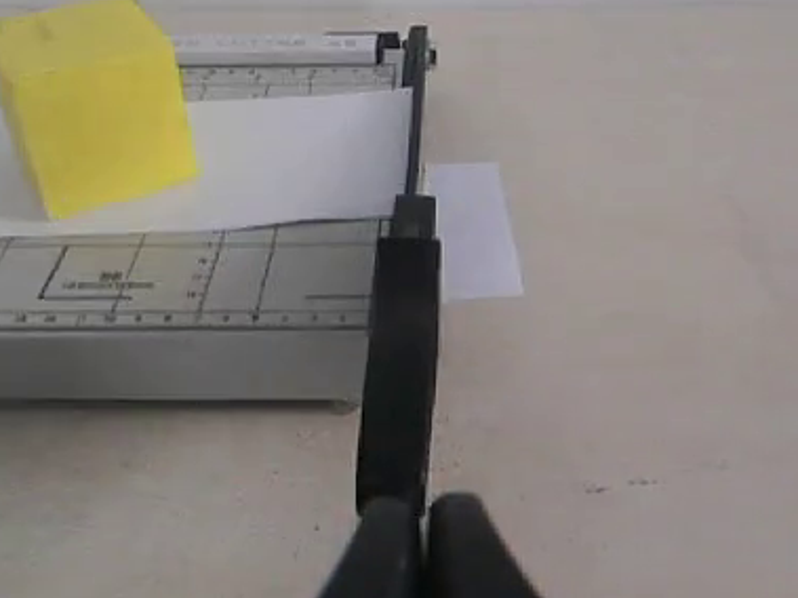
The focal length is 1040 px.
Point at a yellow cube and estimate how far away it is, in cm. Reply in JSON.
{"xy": [87, 72], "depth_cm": 38.1}
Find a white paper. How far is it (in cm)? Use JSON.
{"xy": [481, 264], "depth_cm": 43.9}
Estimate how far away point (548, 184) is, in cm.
48.8
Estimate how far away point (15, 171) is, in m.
0.436
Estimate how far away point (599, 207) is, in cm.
47.1
